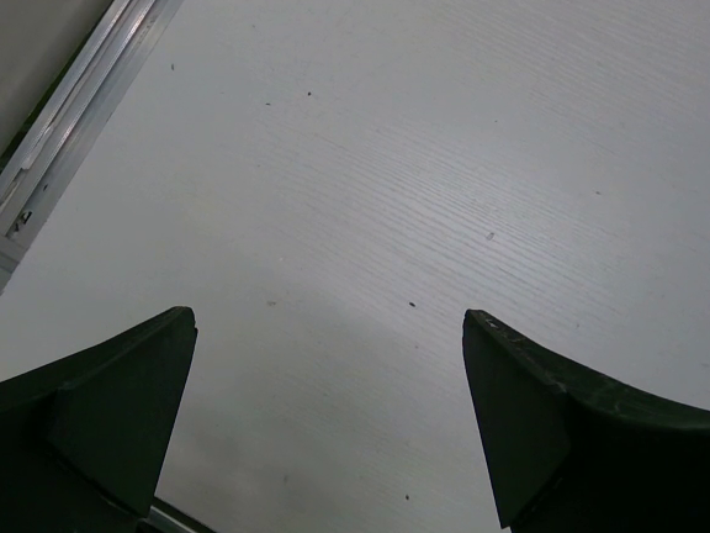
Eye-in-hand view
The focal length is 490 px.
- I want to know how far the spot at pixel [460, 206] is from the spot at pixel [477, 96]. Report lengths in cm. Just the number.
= 7.5
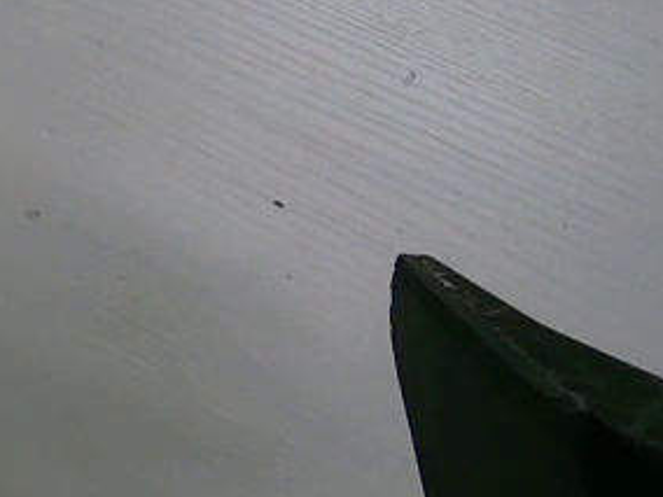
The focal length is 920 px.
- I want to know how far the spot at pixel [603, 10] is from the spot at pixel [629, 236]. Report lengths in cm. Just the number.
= 8.2
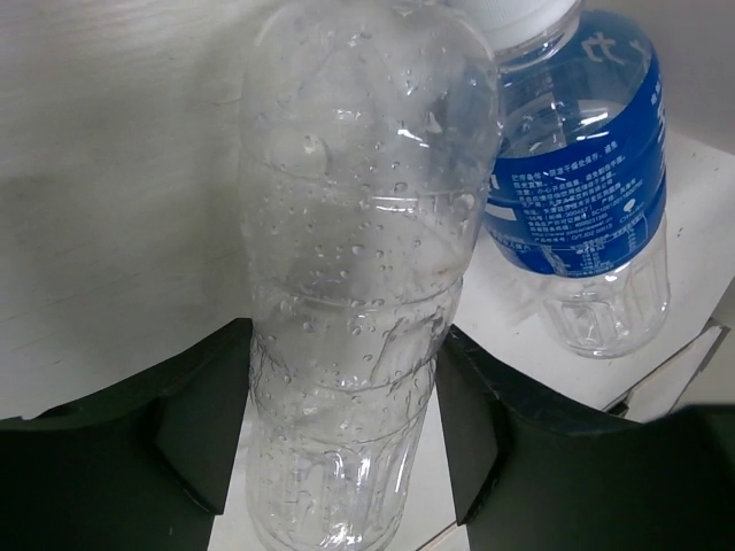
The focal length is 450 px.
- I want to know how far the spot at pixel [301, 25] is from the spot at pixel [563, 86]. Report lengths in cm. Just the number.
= 6.8
